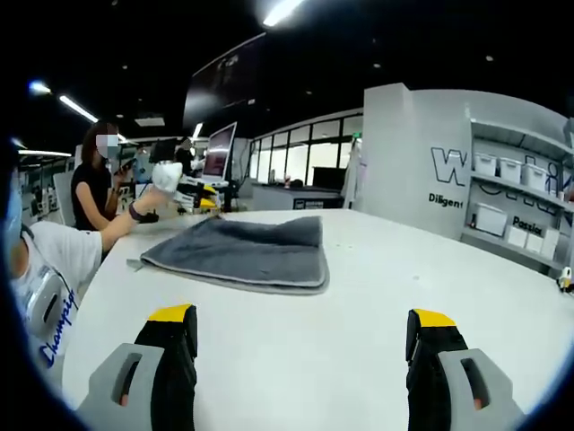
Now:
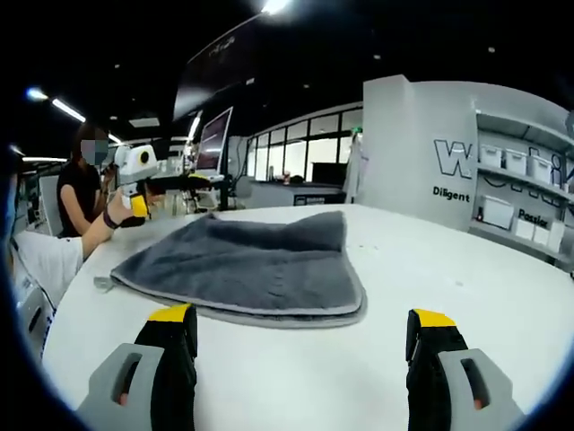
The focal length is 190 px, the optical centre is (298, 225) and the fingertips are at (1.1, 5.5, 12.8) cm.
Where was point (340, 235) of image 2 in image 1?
[317, 235]
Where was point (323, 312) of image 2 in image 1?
[293, 283]
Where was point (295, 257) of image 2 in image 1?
[282, 249]
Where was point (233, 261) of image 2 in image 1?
[236, 251]
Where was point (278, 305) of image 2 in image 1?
[264, 278]
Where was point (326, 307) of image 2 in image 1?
[296, 281]
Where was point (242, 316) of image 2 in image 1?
[239, 284]
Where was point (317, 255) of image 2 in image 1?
[299, 249]
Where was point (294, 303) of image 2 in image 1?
[275, 276]
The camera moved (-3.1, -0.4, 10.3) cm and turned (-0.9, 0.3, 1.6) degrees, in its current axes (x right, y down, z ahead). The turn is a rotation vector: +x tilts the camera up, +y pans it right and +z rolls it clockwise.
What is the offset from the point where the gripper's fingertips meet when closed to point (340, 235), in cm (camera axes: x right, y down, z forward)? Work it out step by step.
Match in image 1: (317, 235)
Lens distortion: small
Without the rotation = (317, 235) rotated by (0.9, -0.3, -1.6) degrees = (316, 231)
Disparity in x = 316 - 340 = -24 px
Pixels from centre = 316 - 298 = 18 px
Depth = (focal length × move right - pixels from centre × move ahead) / disparity = (190 × (-3.1) - 18 × 10.3) / (-24) = (-589 - 185.4) / (-24) = -774.4 / (-24) = 32.3 cm
Right of the camera ≈ 7.3 cm
Down from the camera ≈ 1.8 cm
Offset = (right, down, depth) - fingertips = (7.3, 1.8, 32.3) - (1.1, 5.5, 12.8) = (6.2, -3.7, 19.5) cm
Would closing now pinch that exact spot? no
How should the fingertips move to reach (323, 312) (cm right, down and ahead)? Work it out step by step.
Match in image 1: (293, 283)
Lens distortion: too large to triangulate
Depth by eye ≈ 18.3 cm
Right of the camera ≈ 2.6 cm
Down from the camera ≈ 9.1 cm
Offset = (right, down, depth) - fingertips = (2.6, 9.1, 18.3) - (1.1, 5.5, 12.8) = (1.5, 3.6, 5.5) cm
Would closing now pinch that exact spot? no
